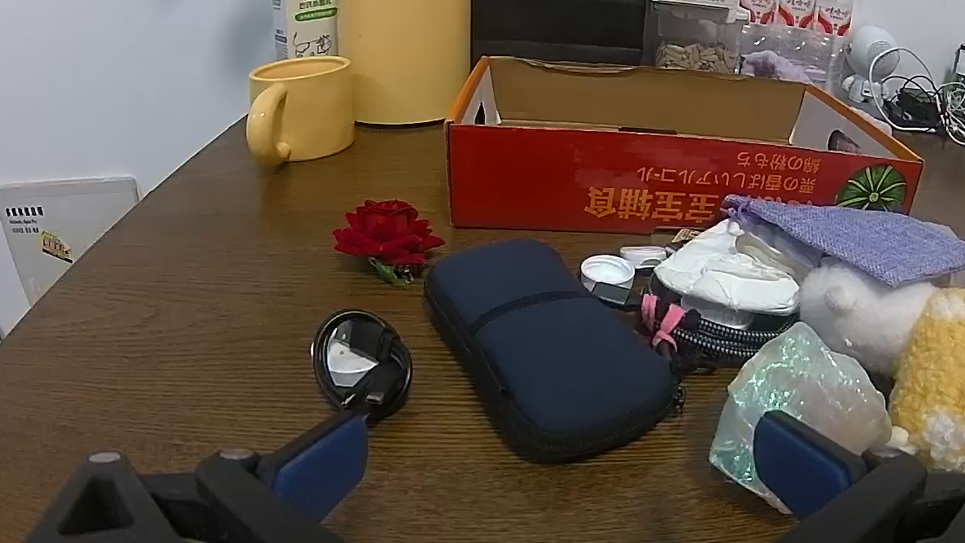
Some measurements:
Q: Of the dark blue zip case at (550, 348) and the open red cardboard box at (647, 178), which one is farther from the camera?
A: The open red cardboard box is farther.
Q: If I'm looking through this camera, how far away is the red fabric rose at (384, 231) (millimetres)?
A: I'd estimate 332 millimetres.
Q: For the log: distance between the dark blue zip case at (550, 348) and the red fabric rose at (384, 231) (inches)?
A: Around 5.4 inches.
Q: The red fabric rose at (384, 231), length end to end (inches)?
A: close to 2.4 inches
